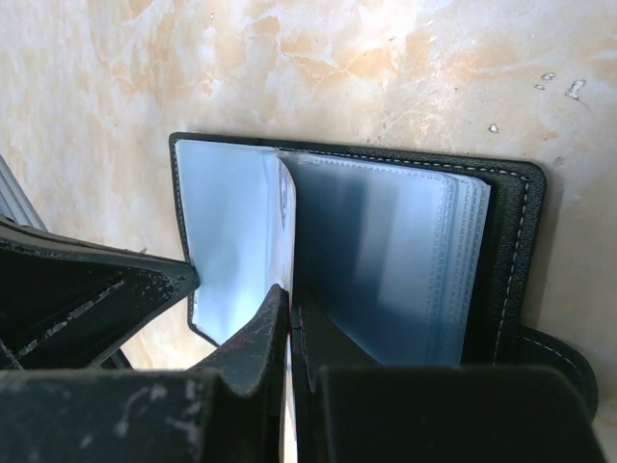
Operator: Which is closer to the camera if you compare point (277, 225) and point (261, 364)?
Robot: point (261, 364)
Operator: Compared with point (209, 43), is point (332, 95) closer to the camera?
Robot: Yes
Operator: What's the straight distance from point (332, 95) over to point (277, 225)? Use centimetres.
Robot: 5.3
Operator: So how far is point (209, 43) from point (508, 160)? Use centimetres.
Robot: 13.5
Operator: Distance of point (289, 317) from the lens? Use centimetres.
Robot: 11.9
